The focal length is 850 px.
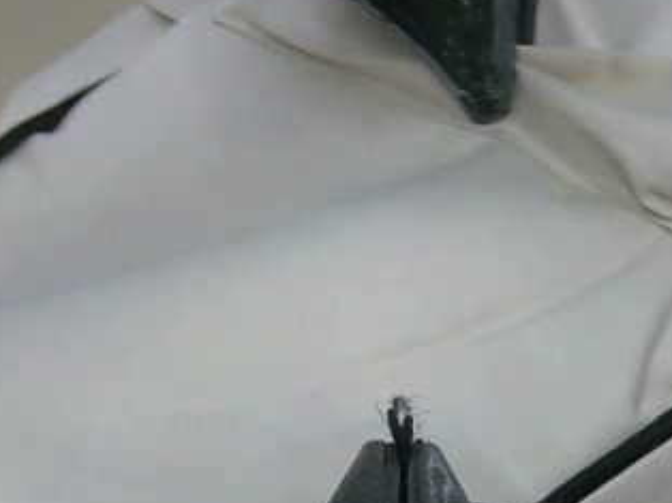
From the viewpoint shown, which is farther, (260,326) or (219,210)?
(219,210)

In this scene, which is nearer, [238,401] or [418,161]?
[238,401]

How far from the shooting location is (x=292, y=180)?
270 millimetres

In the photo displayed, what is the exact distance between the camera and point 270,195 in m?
0.270

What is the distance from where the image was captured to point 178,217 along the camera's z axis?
28.1 centimetres

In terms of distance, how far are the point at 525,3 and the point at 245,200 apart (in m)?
0.103

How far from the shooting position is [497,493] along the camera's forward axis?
7.19 inches

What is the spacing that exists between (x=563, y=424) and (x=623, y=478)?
19mm

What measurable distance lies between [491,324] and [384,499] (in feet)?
0.342

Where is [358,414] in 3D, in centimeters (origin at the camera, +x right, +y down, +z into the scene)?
(0.5, 3.8, 19.7)

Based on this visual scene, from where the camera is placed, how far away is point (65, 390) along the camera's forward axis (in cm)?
21.0

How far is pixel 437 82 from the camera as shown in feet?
0.870

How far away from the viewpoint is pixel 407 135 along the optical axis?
0.266 meters

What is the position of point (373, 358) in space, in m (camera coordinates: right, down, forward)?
(0.009, 0.026, 0.205)

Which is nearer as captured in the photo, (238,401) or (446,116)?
(238,401)

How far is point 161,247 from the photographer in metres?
0.274

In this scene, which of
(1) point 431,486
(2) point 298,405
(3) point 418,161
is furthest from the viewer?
(3) point 418,161

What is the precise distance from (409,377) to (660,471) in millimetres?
62

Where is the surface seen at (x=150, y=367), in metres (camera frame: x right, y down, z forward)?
(-0.046, 0.029, 0.212)

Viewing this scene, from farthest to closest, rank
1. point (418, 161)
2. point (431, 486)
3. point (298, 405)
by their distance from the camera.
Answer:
point (418, 161), point (298, 405), point (431, 486)

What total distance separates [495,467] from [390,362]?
0.119 feet

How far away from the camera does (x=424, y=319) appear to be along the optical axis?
209 mm
